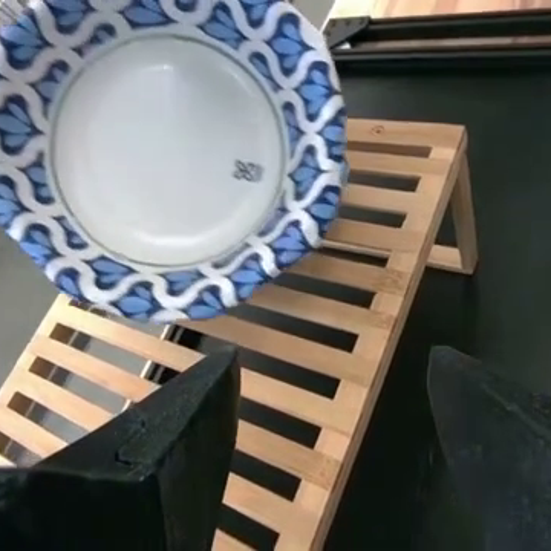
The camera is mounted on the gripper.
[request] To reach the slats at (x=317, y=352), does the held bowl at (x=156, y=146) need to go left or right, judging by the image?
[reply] Right.
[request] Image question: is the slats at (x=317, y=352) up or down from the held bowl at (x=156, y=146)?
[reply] Down.
